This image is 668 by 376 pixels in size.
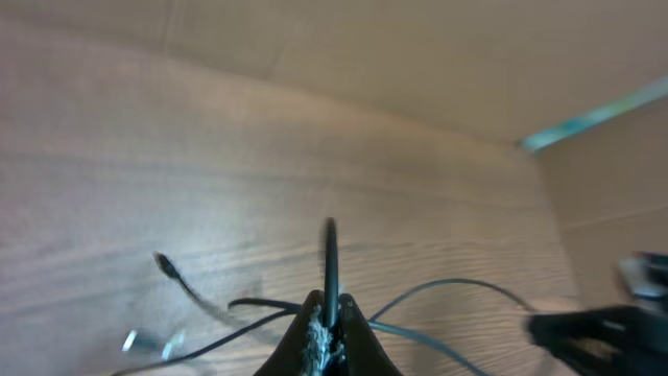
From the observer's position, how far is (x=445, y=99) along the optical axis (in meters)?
0.64

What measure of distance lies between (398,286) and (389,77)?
33.6 centimetres

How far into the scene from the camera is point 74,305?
1.028ft

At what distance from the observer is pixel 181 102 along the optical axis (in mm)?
437

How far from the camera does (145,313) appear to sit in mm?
340

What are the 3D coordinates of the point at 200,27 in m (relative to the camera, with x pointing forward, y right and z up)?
(0.422, -0.168, 0.202)

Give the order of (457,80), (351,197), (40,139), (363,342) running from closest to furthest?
(363,342) → (40,139) → (351,197) → (457,80)

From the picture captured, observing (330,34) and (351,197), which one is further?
(351,197)

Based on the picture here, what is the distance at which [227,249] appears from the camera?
0.40m

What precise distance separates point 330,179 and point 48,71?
1.184 ft

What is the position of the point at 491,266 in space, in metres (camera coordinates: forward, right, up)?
(0.647, 0.299, -0.150)

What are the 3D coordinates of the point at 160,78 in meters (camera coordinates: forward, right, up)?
(0.433, -0.225, 0.141)

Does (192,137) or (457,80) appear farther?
(457,80)

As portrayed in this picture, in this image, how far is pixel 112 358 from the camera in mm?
314

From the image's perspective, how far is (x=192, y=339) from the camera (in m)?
0.35

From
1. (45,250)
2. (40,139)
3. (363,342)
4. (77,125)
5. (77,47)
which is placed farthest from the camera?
(77,47)

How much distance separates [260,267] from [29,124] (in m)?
0.28

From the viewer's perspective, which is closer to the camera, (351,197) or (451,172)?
(351,197)

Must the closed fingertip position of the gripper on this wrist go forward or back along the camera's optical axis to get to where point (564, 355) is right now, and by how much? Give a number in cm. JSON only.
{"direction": "forward", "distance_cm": 18.7}

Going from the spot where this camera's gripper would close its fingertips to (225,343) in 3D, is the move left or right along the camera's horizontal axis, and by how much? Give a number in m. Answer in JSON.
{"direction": "left", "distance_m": 0.118}

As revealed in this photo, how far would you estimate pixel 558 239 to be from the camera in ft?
2.68

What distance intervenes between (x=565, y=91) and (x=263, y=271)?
0.66 m

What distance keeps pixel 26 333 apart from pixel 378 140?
0.51 m

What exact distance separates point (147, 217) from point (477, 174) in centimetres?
62.7

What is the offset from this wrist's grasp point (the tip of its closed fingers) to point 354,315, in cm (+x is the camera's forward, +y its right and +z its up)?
(-2.0, 0.5, 0.5)

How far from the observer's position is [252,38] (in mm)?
449

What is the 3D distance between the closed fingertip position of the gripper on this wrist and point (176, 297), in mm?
323
